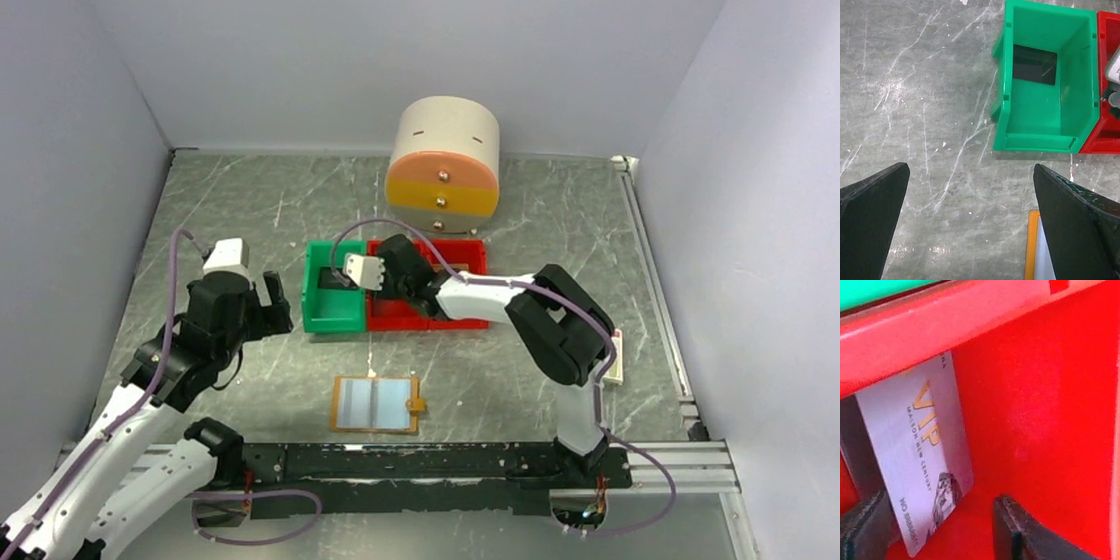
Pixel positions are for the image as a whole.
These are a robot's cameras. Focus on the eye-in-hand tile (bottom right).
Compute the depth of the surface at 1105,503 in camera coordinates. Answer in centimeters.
approximately 13.8 cm
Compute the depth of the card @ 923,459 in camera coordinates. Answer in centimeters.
approximately 16.3 cm
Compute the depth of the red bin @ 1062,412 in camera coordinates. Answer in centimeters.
approximately 13.3 cm
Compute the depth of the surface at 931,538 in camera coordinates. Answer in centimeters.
approximately 17.5 cm
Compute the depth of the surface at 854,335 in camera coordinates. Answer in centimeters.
approximately 5.9 cm
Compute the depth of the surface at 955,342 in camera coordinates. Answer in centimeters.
approximately 7.2 cm
